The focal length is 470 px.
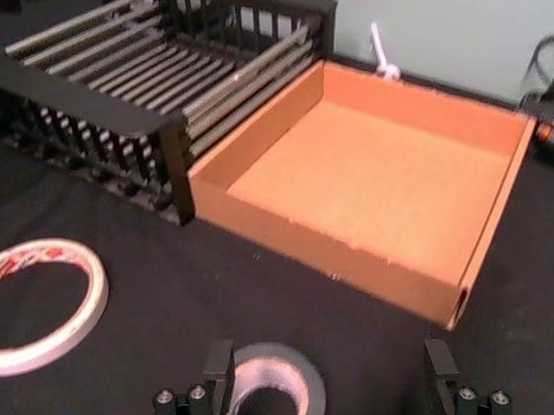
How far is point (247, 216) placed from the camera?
31.9cm

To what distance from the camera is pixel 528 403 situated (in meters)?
0.234

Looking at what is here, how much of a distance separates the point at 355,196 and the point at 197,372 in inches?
6.90

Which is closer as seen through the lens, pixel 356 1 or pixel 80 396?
pixel 80 396

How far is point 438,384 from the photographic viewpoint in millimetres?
154

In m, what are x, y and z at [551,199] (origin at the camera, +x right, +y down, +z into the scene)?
(0.214, -0.006, 0.348)

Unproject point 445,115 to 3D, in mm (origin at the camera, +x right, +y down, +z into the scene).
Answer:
(150, -82, 405)

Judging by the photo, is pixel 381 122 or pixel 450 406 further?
pixel 381 122

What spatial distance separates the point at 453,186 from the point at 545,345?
143 millimetres

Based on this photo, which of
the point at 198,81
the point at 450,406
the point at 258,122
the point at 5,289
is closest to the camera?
the point at 450,406

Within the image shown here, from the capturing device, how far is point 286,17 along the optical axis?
45.0cm

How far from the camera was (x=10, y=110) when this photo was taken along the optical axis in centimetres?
41.3

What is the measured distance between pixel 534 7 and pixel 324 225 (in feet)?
0.962

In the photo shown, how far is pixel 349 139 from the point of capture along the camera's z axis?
416mm

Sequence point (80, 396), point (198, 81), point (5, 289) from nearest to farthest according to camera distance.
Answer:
point (80, 396) < point (5, 289) < point (198, 81)

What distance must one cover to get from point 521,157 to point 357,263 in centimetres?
15.0

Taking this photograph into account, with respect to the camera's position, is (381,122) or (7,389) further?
(381,122)

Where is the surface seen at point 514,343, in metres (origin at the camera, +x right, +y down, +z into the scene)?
(0.138, 0.079, 0.260)

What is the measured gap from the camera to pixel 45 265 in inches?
12.80

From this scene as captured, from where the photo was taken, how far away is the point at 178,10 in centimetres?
53.0

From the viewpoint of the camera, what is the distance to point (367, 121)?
0.438 meters

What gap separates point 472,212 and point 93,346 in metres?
0.272

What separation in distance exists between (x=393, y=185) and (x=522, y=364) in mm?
164
